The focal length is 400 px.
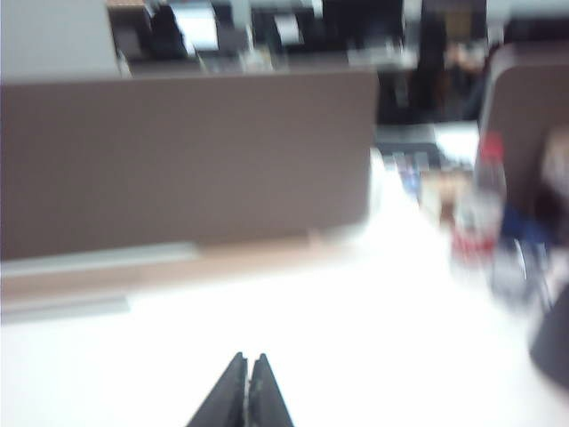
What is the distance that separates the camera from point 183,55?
290.9cm

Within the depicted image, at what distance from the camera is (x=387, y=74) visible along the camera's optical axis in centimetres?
346.3

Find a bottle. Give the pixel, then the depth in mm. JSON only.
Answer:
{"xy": [475, 213], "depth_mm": 619}

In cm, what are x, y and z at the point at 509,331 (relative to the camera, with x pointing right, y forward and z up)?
(30.2, 55.7, -16.3)

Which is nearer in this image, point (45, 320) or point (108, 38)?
point (45, 320)

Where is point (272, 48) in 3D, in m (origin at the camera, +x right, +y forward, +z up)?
(-0.140, 3.338, 1.347)

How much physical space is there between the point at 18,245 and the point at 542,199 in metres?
0.934

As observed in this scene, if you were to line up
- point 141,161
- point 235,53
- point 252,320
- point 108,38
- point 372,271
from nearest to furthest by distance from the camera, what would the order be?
point 252,320
point 141,161
point 372,271
point 108,38
point 235,53

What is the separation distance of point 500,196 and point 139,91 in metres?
0.564

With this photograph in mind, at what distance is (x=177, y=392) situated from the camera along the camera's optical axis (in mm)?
485

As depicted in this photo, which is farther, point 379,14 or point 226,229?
point 379,14

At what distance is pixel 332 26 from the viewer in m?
3.365

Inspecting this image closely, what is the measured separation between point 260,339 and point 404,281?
26.3 centimetres

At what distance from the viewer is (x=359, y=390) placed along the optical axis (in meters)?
0.478

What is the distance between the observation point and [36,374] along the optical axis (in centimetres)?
52.0

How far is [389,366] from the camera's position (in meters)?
0.508

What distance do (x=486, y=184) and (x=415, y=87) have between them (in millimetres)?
3213

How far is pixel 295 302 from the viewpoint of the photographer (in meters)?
0.633
